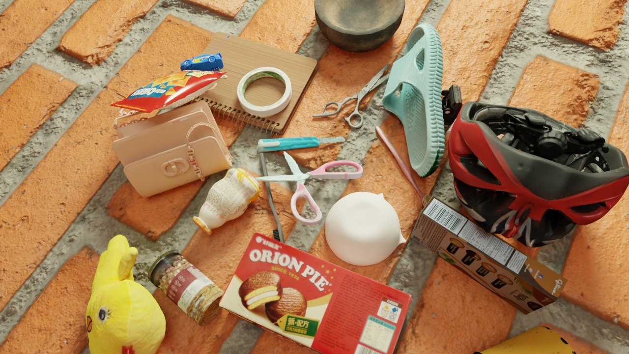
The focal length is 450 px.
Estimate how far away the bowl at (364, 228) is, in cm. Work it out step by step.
Opposite edges: (325, 238), (405, 238)
Real size parallel to the image plane ≈ 11.8 cm
Apparent size = 405 - 325 = 80 px
Depth = focal length · real size / apparent size = 450 · 11.8 / 80 = 66.4 cm
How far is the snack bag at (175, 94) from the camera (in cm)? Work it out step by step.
Opposite edges: (121, 107), (226, 72)
Real size parallel to the image plane ≈ 17.4 cm
Apparent size = √((226 - 121)² + (107 - 72)²) = 111 px
Depth = focal length · real size / apparent size = 450 · 17.4 / 111 = 70.5 cm
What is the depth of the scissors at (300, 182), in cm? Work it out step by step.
Opposite edges: (355, 162), (298, 221)
Real size parallel to the image plane ≈ 12.6 cm
Apparent size = √((355 - 298)² + (221 - 162)²) = 82 px
Depth = focal length · real size / apparent size = 450 · 12.6 / 82 = 69.1 cm
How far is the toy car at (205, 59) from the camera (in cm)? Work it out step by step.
Opposite edges: (180, 64), (230, 35)
Real size parallel to the image plane ≈ 10.3 cm
Apparent size = √((230 - 180)² + (64 - 35)²) = 58 px
Depth = focal length · real size / apparent size = 450 · 10.3 / 58 = 79.9 cm
